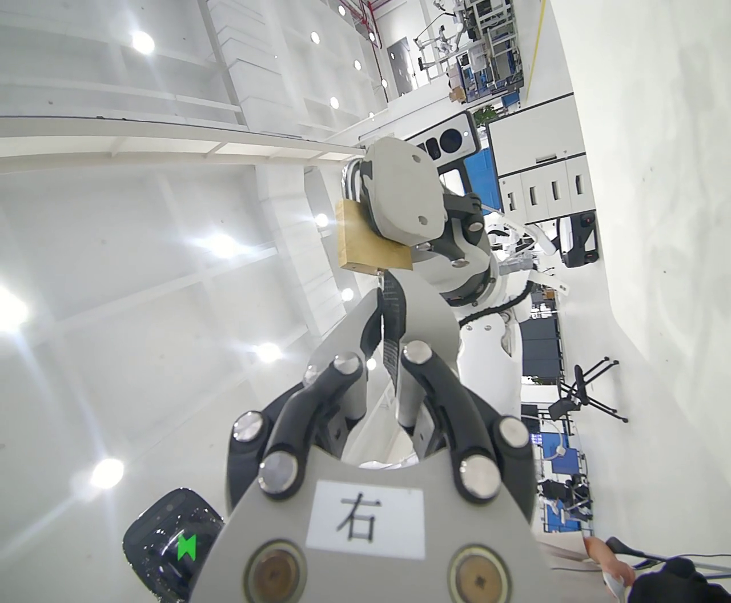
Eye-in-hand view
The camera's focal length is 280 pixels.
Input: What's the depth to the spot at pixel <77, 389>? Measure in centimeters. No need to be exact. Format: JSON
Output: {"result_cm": 208}
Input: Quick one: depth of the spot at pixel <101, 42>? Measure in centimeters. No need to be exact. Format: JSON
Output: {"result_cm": 235}
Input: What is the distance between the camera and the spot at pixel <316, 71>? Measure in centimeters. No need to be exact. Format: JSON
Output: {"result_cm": 449}
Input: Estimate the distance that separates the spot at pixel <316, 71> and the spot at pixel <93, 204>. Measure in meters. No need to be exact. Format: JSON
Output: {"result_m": 4.01}
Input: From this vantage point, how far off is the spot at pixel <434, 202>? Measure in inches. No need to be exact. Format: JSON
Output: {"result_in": 6}
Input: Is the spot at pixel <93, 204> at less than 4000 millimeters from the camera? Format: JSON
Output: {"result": true}
